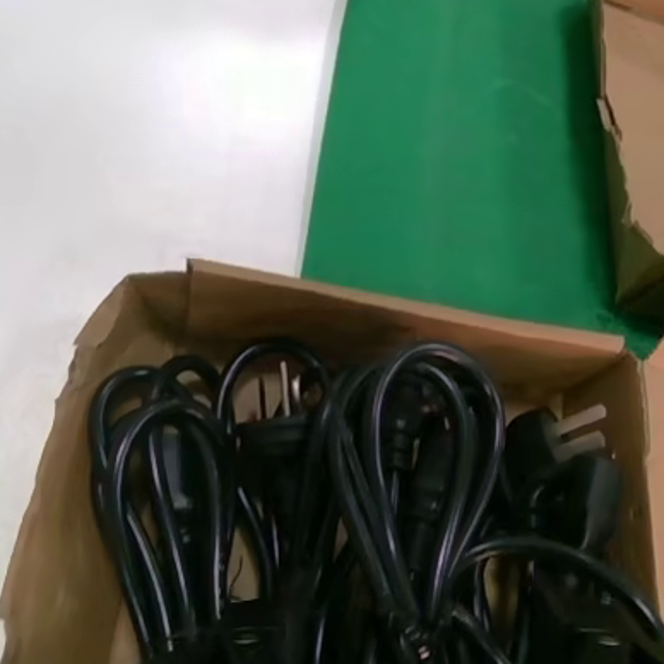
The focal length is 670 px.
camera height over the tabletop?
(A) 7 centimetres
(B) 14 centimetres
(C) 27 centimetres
C
